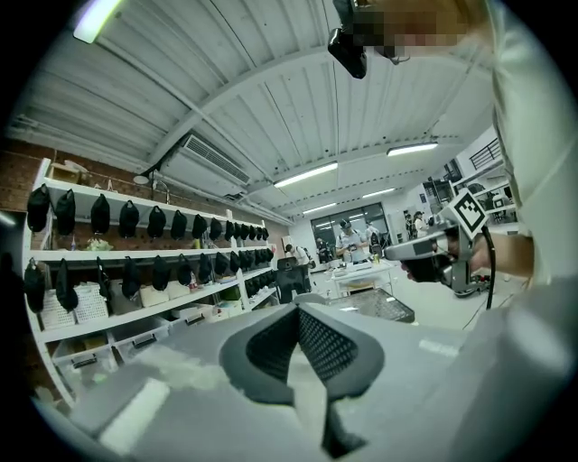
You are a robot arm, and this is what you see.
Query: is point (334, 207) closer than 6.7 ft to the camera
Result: no
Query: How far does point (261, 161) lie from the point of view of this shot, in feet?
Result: approximately 7.1 ft
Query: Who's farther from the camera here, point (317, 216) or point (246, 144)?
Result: point (317, 216)
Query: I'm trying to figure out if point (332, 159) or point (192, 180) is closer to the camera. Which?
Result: point (192, 180)
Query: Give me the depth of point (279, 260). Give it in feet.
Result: approximately 6.6 ft
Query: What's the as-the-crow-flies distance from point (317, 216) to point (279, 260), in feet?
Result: approximately 11.4 ft
